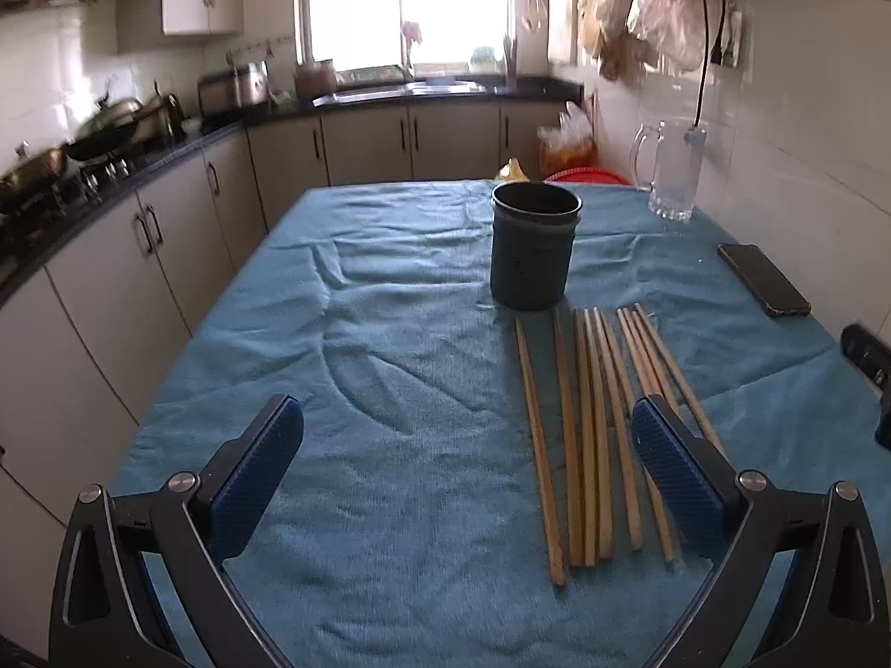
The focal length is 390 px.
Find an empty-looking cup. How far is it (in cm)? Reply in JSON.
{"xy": [533, 250], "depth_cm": 32.3}
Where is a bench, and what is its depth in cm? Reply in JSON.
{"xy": [377, 401], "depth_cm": 26.7}
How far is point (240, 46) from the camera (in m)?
1.565
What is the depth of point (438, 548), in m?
0.175
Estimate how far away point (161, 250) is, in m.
0.881
